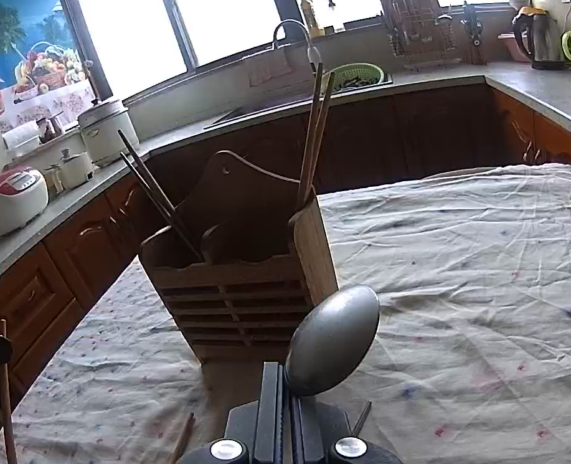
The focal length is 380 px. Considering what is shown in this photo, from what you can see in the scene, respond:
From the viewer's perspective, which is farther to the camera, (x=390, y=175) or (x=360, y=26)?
(x=360, y=26)

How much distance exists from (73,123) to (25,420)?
2156 millimetres

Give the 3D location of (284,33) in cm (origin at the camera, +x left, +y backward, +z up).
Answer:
(0.4, -183.7, 104.9)

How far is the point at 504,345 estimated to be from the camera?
27.5cm

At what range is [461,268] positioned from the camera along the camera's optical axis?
381 mm

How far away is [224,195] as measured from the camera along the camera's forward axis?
1.106 ft

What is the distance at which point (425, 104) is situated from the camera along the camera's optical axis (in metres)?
1.282

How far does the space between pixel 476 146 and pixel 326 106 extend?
123.5 cm

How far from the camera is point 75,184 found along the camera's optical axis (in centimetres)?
147.3

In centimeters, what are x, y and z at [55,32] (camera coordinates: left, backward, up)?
(145.6, -190.8, 133.9)

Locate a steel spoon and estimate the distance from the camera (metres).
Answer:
(333, 339), 0.110 metres

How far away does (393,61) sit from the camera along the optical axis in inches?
66.35

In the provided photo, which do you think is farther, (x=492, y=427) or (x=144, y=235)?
(x=144, y=235)

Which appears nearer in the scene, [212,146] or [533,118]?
[533,118]

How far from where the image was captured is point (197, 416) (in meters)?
0.304

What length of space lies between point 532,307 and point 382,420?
0.178 m

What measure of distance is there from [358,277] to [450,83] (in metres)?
1.111

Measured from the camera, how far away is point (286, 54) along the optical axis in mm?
1825
